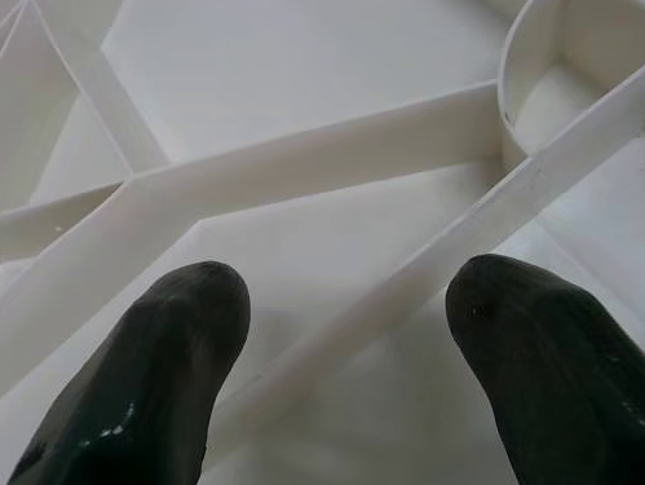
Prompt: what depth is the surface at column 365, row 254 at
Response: 12.6 centimetres

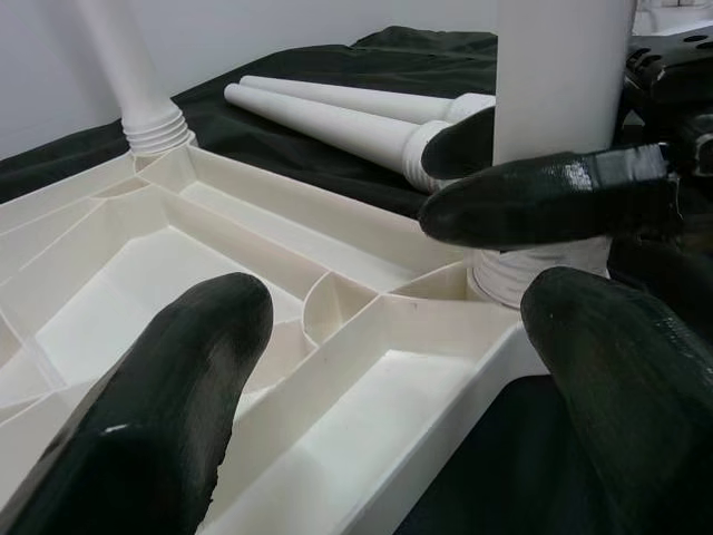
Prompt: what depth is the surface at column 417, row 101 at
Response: 35.8 centimetres

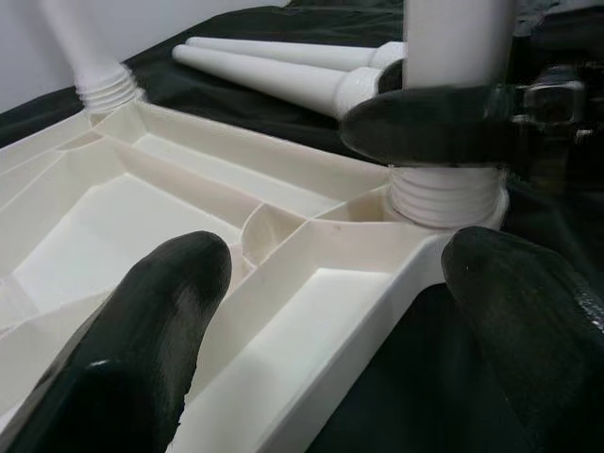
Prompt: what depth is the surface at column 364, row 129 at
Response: 14.3 centimetres

